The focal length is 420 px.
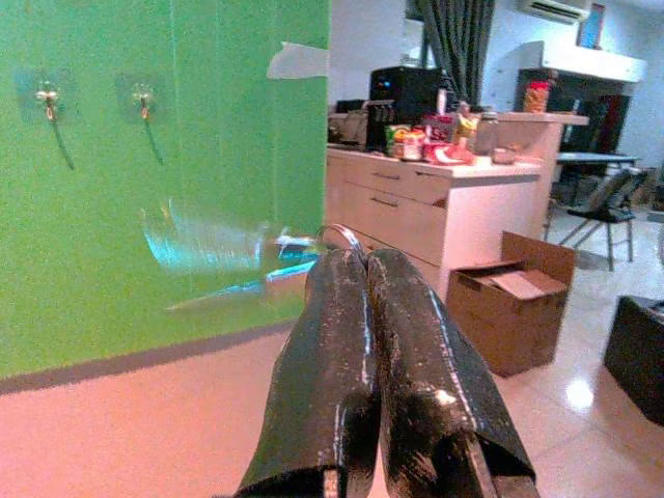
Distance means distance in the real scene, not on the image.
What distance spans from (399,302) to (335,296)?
0.011 meters

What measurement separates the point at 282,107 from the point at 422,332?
52.4 centimetres

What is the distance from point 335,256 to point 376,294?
0.014 meters

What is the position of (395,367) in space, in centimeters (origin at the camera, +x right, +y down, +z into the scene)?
(0.9, 1.8, 6.2)

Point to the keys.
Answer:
(287, 272)

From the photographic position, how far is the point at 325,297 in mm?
72

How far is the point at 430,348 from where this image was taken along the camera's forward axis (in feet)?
0.205

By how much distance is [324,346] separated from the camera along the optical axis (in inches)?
2.45

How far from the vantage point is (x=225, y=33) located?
49.6cm

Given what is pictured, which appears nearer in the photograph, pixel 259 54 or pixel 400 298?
pixel 400 298

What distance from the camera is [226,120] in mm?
517

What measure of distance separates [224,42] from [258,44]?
0.042 m

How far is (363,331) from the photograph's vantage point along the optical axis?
0.066 m

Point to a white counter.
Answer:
(436, 212)

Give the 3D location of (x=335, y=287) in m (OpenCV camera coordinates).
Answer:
(0.001, 0.008, 0.074)

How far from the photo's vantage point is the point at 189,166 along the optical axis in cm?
50.4

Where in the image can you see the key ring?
(340, 229)

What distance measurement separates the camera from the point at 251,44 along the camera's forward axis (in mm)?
512
